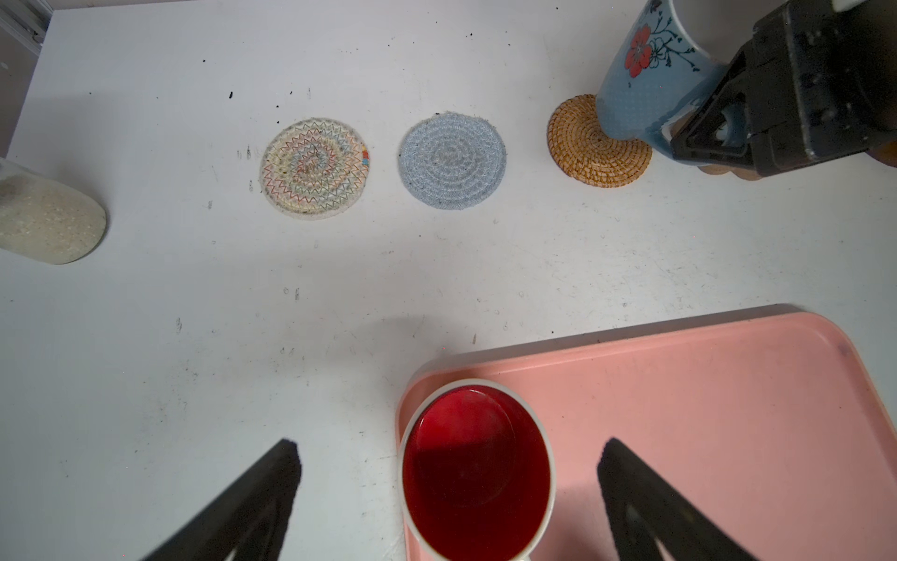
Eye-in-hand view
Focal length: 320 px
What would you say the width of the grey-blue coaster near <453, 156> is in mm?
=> 105 mm.
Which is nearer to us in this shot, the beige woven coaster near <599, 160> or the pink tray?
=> The pink tray.
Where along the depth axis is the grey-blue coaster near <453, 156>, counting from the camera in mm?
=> 314 mm.
